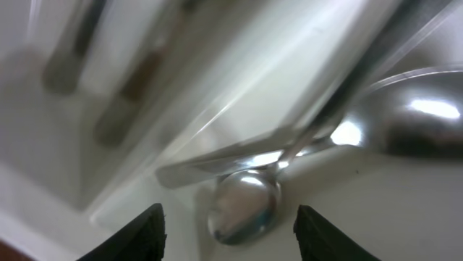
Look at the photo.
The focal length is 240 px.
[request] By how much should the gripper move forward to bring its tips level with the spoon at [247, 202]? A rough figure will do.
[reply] 44 mm
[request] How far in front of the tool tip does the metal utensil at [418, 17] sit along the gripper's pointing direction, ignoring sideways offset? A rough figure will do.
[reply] 17 mm
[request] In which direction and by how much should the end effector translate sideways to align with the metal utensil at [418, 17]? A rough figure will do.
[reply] 65 mm to the right
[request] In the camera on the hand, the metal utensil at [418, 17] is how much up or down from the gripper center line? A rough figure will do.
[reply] 73 mm up
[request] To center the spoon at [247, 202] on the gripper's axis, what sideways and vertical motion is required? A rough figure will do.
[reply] 11 mm to the right / 32 mm down
